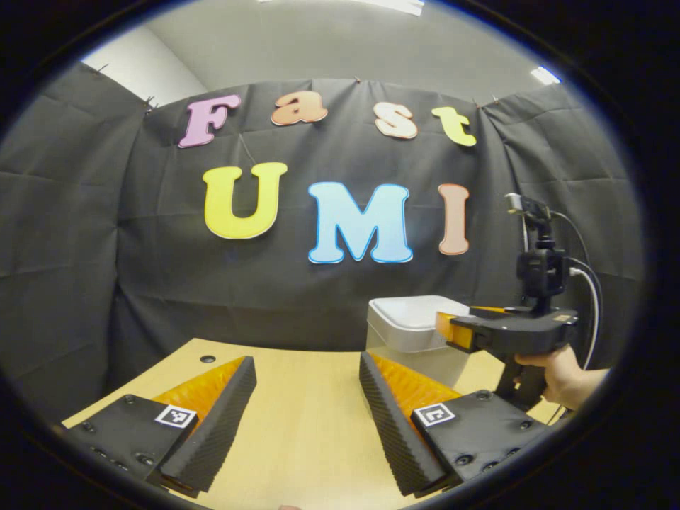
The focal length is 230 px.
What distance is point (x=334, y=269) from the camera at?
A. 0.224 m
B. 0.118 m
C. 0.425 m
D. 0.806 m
D

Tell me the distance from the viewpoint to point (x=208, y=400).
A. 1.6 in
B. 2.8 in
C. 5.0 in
B

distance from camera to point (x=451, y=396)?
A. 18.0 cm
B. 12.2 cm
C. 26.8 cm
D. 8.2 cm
D

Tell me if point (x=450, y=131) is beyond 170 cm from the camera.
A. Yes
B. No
B

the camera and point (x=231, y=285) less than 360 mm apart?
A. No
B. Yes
A

